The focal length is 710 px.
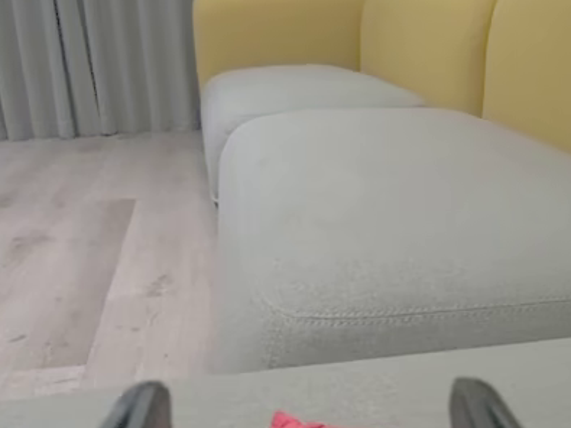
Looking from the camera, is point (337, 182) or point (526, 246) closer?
point (526, 246)

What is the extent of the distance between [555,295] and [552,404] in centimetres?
27.4

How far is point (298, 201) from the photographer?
0.84 metres

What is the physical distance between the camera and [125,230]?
2046mm

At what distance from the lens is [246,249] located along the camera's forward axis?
2.514 ft

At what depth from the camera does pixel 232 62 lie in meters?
2.85

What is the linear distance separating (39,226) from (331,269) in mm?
1646

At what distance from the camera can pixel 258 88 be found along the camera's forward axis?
2.12 meters

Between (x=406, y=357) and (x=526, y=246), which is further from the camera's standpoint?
(x=526, y=246)

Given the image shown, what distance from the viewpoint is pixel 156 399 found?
96 mm

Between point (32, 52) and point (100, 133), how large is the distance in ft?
1.55

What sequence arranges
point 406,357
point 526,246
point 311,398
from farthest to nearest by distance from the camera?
point 526,246, point 406,357, point 311,398

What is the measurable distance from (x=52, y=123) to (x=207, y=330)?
2.60m

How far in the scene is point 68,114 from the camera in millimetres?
3665

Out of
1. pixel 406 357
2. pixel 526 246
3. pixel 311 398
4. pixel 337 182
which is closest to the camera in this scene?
pixel 311 398

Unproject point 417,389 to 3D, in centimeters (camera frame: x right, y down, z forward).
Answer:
(7.2, 9.5, 37.2)

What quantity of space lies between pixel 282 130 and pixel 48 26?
2.62 metres

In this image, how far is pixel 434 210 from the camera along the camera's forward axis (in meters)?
0.75

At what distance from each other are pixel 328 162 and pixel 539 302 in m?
0.46

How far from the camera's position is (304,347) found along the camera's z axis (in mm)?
579

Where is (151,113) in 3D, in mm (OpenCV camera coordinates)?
(-668, -489, 3703)

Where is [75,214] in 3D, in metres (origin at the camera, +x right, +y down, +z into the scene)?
(-0.641, 0.006, 2.219)
